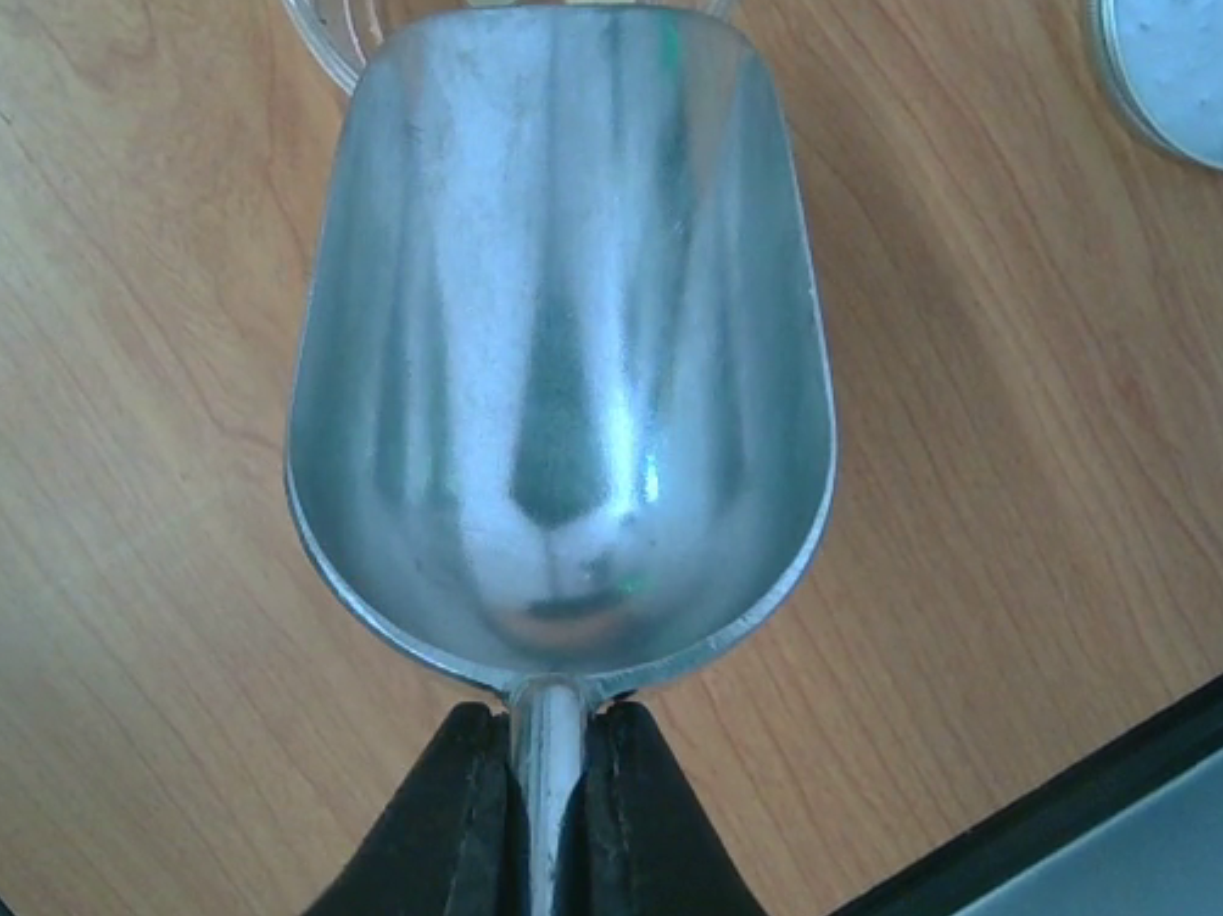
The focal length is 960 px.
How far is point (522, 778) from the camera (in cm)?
7.9
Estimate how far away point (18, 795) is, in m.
0.231
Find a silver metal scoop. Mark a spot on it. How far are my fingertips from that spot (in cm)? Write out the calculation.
Where the fingertips would meet: at (552, 755), depth: about 9.5 cm
Silver metal scoop: at (566, 444), depth: about 10.9 cm
Forward = object depth - fingertip depth = 10.9 - 9.5 = 1.4 cm
Right of the fingertips: about 0.2 cm
Down from the fingertips: about -3.1 cm
Distance = sqrt(forward^2 + right^2 + down^2) = sqrt(1.4^2 + 0.2^2 + (-3.1)^2) = 3.4 cm
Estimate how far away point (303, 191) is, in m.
0.215
